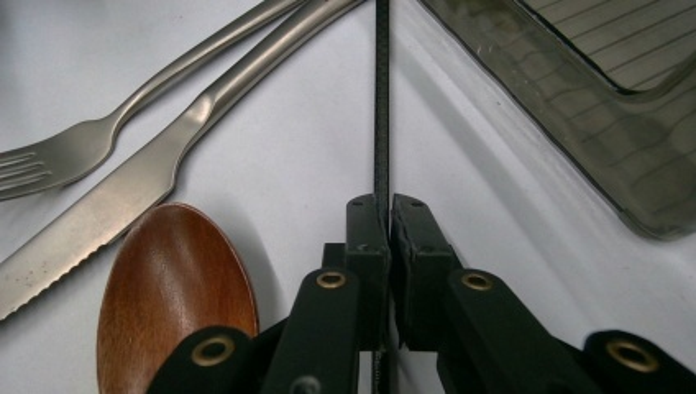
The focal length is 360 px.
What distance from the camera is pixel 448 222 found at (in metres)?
0.114

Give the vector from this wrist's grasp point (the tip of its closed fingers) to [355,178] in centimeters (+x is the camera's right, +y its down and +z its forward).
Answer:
(-0.6, -1.3, 1.0)

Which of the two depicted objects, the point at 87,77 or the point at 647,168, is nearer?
the point at 647,168

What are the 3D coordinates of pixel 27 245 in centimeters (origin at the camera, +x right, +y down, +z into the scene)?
(-9.9, 1.5, 11.0)

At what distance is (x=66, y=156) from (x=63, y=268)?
45mm

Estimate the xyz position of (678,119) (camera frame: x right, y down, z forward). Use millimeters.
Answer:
(80, -19, 86)

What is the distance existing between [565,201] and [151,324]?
12.8cm

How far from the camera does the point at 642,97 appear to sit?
0.299 ft

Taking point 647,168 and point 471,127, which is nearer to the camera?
point 647,168

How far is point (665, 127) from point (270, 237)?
0.368 ft

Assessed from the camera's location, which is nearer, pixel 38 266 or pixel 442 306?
pixel 442 306

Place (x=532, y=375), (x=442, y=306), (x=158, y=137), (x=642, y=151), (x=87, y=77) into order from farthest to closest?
(x=87, y=77) → (x=158, y=137) → (x=642, y=151) → (x=442, y=306) → (x=532, y=375)

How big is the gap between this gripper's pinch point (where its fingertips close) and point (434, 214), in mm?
19

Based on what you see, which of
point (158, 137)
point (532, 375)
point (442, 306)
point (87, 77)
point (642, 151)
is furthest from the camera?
point (87, 77)

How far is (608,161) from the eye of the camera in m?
0.108

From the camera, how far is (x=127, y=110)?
0.136m

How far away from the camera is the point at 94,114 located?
0.140 meters

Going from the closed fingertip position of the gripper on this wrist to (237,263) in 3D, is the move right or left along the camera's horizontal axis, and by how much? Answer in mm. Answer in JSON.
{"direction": "left", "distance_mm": 39}

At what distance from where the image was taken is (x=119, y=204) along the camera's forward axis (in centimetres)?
11.5

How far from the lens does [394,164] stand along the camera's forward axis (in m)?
0.124

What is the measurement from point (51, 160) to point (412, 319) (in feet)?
0.446

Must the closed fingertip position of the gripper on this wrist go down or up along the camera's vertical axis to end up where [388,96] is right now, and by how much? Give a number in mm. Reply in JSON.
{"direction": "up", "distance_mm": 45}

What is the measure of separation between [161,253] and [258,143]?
0.053 m

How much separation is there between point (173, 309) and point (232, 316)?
1.5 cm

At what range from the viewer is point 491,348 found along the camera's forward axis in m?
0.052

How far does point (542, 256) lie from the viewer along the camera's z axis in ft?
0.355

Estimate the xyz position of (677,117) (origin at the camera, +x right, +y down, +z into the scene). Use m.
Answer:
(0.080, -0.019, 0.086)
